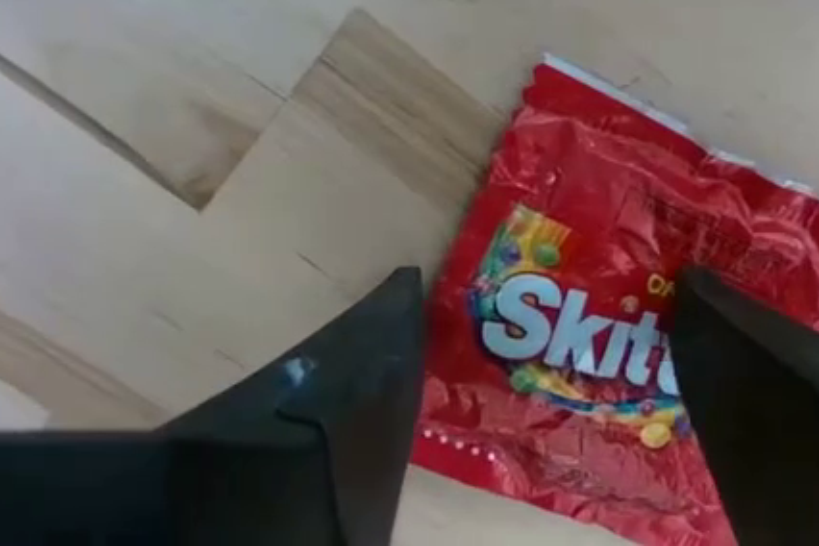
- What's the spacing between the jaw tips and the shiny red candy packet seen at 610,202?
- 2.0 cm in a straight line.
